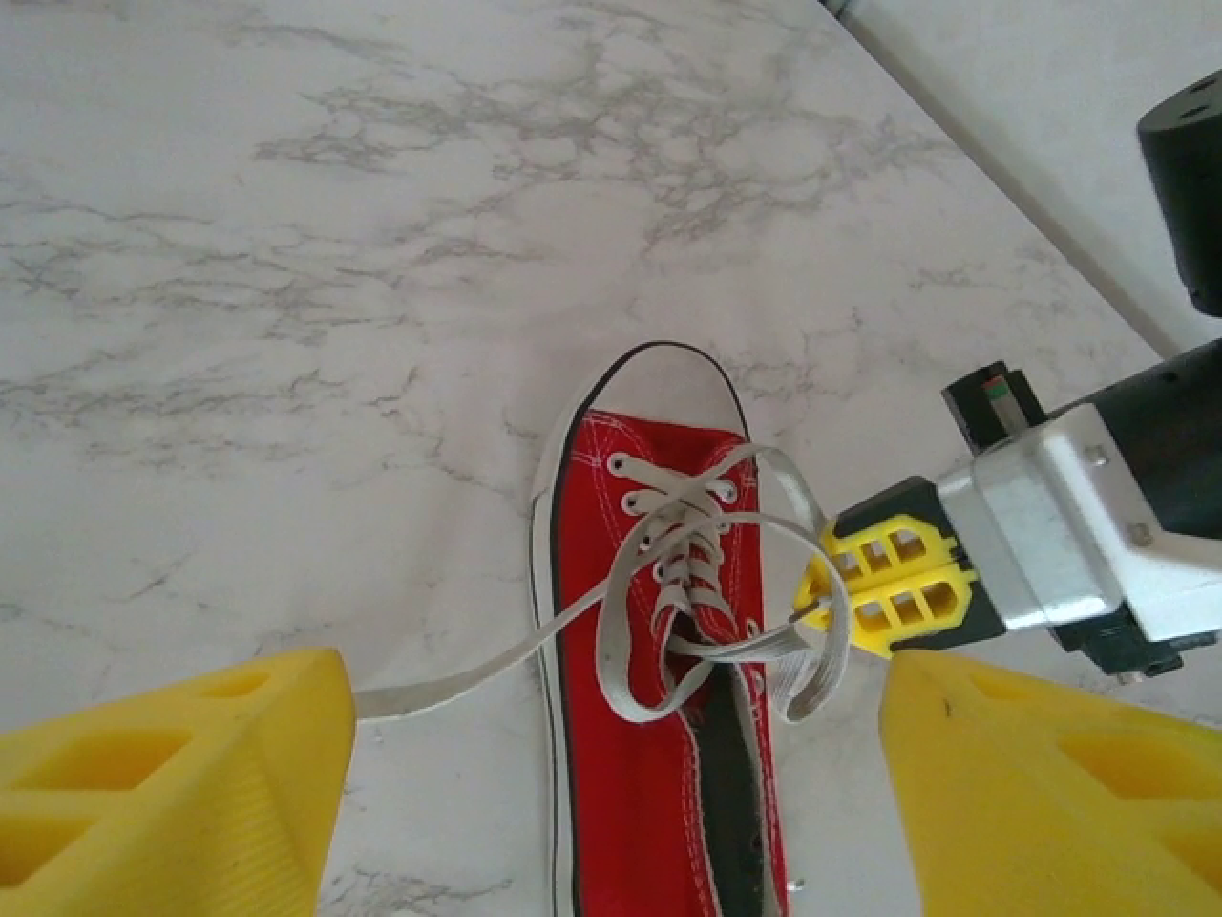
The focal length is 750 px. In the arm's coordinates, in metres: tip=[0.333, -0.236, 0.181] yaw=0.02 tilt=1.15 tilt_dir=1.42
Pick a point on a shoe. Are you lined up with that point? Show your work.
Shoe: pixel (652, 765)
Spot straight below the gripper: (416, 846)
Offset right in the image: about 0.057 m
Offset up in the image: about 0.020 m
Image right, in the arm's axes = (cos(yaw), sin(yaw)) = (cos(0.02), sin(0.02)) = (1.000, 0.020)
Image up, in the arm's axes = (-sin(yaw), cos(yaw)) = (-0.020, 1.000)
Move = offset right * image right + offset up * image up = 0.057 * (1.000, 0.020) + 0.020 * (-0.020, 1.000) = (0.057, 0.021) m
Goal = tip + move = (0.333, -0.236) + (0.057, 0.021) = (0.390, -0.215) m
Length of the move = sqrt(0.057^2 + 0.021^2) = 0.061 m
Lined up (within 0.02 m)? 0.061 >= 0.02, so no
